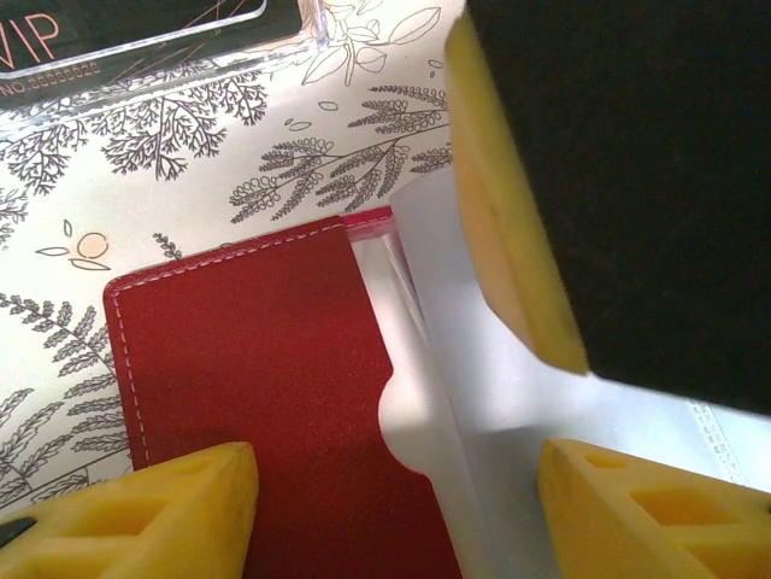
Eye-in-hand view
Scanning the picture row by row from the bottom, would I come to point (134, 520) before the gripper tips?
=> yes
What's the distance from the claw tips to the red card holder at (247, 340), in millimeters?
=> 43
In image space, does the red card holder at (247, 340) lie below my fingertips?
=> no
